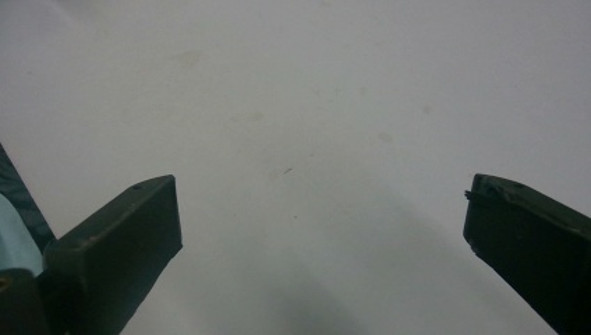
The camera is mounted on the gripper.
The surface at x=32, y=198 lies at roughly 181 millimeters from the camera.
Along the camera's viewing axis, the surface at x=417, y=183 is 189 millimeters out.
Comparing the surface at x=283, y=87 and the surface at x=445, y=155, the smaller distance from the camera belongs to the surface at x=445, y=155.
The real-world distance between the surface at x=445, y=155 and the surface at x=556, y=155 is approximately 76 millimeters.
